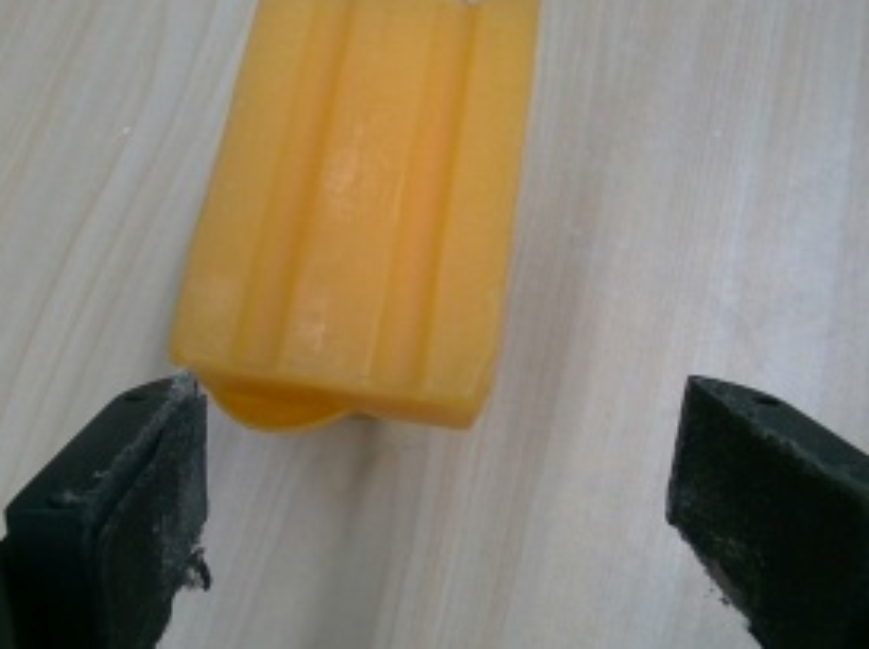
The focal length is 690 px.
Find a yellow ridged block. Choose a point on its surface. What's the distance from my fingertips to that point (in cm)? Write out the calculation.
Where the fingertips would meet: pixel (437, 421), depth: about 11.4 cm
Yellow ridged block: pixel (342, 300), depth: about 15.0 cm
Ahead = object depth - fingertip depth = 15.0 - 11.4 = 3.6 cm
Right of the fingertips: about -1.8 cm
Down from the fingertips: about -2.4 cm
Straight-line distance = sqrt(ahead^2 + right^2 + down^2) = sqrt(3.6^2 + (-1.8)^2 + (-2.4)^2) = 4.7 cm
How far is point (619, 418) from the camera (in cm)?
22.4
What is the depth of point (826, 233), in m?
0.237
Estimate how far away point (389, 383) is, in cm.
14.5
